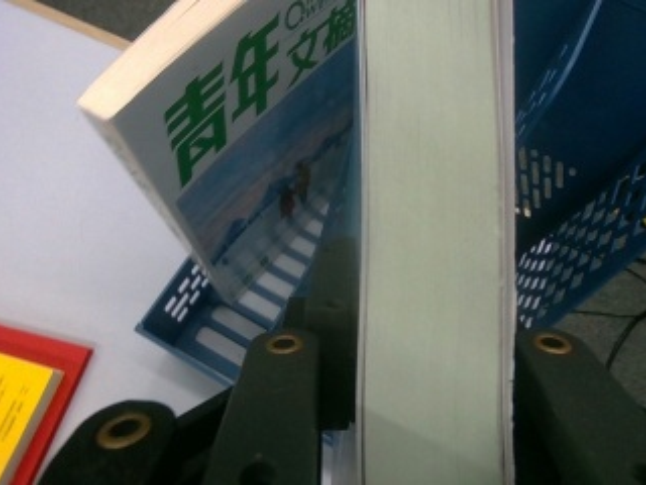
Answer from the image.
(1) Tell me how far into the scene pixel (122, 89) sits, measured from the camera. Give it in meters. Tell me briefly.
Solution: 0.176 metres.
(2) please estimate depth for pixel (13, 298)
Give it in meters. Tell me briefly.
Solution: 0.410 metres or so.
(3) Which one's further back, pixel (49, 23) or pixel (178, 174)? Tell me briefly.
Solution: Pixel (49, 23), by depth.
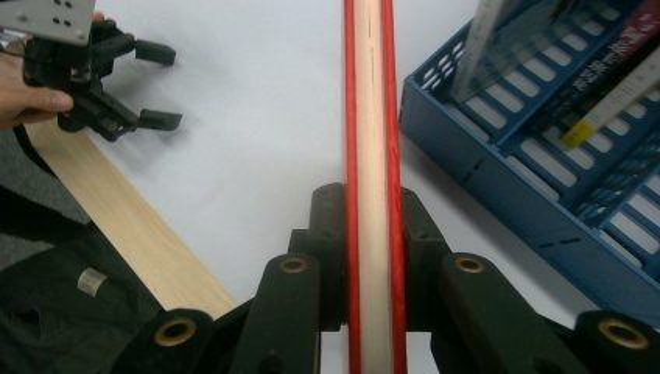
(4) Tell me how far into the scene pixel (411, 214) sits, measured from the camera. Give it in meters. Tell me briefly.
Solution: 0.087 metres.
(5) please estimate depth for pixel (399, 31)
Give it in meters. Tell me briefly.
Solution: 0.372 metres or so.
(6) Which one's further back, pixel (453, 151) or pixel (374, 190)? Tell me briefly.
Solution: Pixel (453, 151), by depth.
